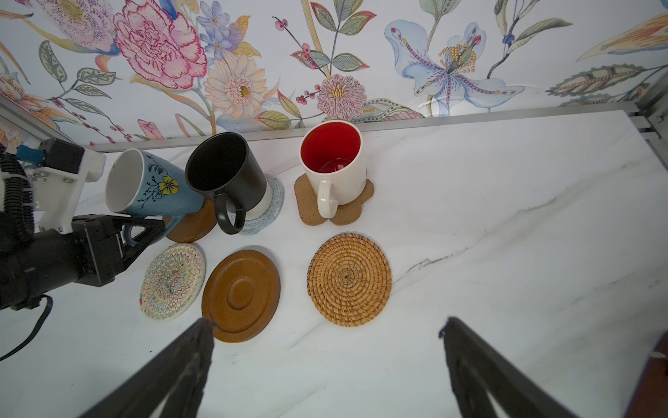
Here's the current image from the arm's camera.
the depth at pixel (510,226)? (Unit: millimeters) Approx. 293 mm.
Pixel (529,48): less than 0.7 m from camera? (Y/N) Y.
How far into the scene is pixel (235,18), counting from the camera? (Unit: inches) Approx. 13 in.
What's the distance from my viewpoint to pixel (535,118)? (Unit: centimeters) Approx. 36 cm.
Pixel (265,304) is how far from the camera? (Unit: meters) Approx. 0.30 m.
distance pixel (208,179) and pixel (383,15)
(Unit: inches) Approx. 13 in.
